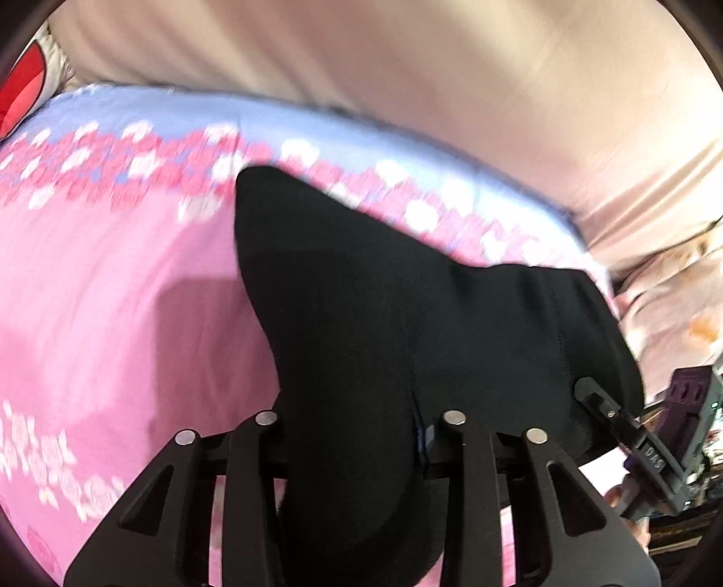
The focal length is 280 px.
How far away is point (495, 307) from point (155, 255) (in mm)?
242

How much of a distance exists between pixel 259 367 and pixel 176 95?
0.351 meters

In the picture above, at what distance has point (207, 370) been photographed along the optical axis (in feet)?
0.459

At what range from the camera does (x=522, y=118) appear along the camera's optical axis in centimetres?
21.5

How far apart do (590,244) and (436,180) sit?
40.7cm

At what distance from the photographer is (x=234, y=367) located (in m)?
0.147

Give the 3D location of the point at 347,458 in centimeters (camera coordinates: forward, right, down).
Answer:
(6.7, -0.3, 4.6)

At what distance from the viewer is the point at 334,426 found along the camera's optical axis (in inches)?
2.90

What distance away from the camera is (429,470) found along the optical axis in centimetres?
6.4

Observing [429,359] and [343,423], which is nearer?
[343,423]

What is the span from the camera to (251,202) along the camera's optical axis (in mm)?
160

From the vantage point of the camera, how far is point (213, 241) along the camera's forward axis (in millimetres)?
177

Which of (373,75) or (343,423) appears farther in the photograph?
(373,75)

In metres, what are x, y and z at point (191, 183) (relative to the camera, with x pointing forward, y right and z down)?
(0.190, -0.141, -0.093)

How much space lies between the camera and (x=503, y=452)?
0.210 feet

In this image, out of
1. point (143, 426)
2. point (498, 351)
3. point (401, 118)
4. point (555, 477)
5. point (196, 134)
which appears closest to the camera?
point (555, 477)

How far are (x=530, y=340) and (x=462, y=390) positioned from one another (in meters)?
0.070
